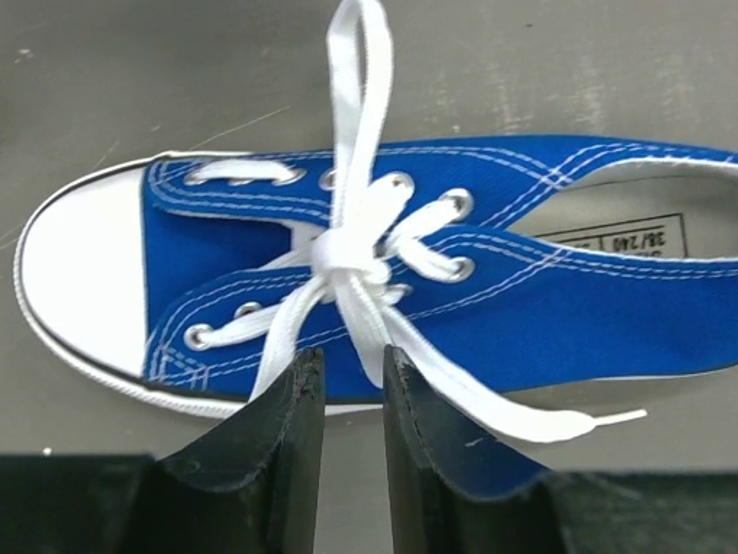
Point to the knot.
(347, 263)

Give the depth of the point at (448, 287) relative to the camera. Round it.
0.15 m

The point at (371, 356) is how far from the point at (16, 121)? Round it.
0.19 m

